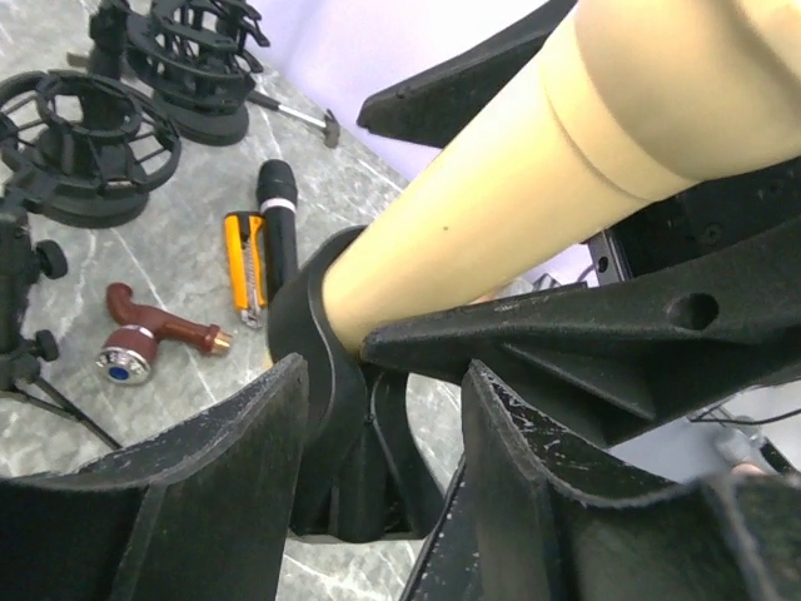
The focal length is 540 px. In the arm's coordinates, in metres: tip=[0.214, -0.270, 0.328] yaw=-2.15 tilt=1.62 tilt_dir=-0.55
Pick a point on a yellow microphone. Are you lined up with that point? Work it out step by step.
Yellow microphone: pixel (675, 93)
Spot straight below the gripper: (384, 367)
Gap right in the image ≈ 0.005 m
Gap up in the image ≈ -0.003 m
Image right, in the arm's axes = (cos(yaw), sin(yaw)) = (cos(-2.15), sin(-2.15)) = (-0.547, -0.837)
Image up, in the arm's axes = (-sin(yaw), cos(yaw)) = (0.837, -0.547)
Move = gap right × image right + gap up × image up = 0.005 × (-0.547, -0.837) + (-0.003) × (0.837, -0.547) = (-0.005, -0.003) m
Goal = tip + move = (0.214, -0.270) + (-0.005, -0.003) = (0.209, -0.273) m
Length of the move = √((-0.005)² + (-0.003)²) = 0.006 m
Lined up (within 0.02 m)? 0.006 < 0.02, so yes
